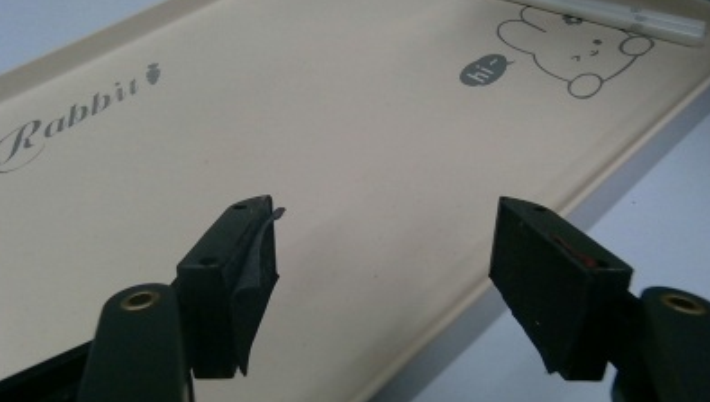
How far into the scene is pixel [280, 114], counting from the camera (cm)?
24.5 centimetres
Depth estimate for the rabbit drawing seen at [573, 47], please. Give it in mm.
255 millimetres
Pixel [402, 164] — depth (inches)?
8.5 inches
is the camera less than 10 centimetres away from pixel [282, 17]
no
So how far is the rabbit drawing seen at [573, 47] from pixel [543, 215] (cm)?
21.5 centimetres
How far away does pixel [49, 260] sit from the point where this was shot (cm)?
20.5 centimetres
